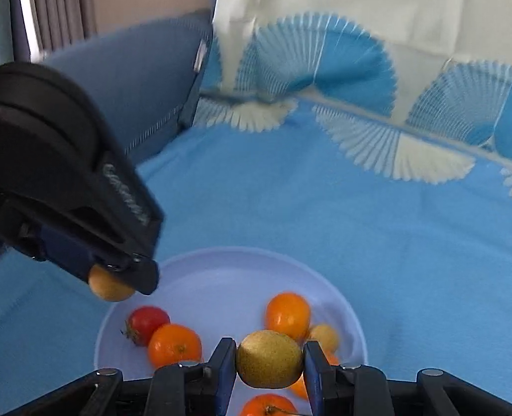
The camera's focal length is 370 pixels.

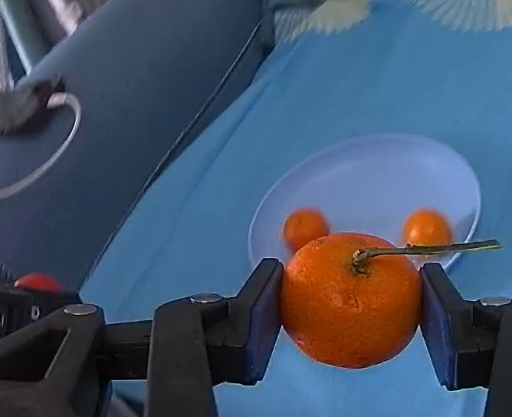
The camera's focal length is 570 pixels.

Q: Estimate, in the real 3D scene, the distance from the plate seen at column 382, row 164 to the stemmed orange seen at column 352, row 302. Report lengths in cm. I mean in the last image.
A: 41.6
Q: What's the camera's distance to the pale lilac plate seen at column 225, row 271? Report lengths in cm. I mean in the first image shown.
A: 31.9
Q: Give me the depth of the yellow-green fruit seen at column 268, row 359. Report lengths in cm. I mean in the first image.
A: 12.0
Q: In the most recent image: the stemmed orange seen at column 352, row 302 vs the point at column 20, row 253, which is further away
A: point at column 20, row 253
